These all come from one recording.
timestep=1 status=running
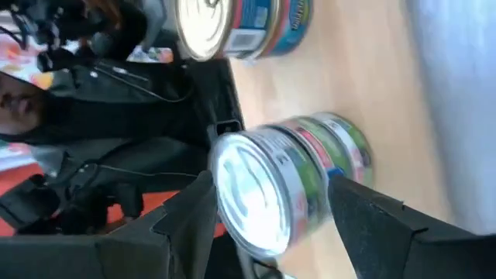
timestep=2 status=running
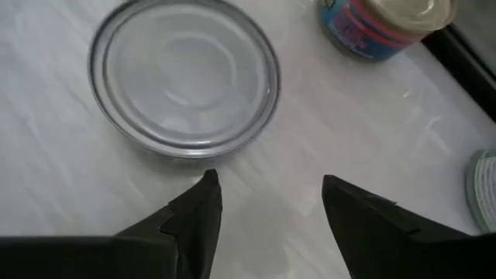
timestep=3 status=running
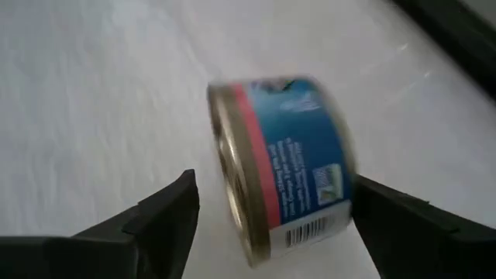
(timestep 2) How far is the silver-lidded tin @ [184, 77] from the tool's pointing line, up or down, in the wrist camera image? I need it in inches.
up: 1.6 inches
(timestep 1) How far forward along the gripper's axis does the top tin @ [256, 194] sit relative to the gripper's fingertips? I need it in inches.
1.4 inches
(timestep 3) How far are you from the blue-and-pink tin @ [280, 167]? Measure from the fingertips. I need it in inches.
1.1 inches
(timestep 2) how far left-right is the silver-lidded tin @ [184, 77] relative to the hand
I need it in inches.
left: 1.7 inches
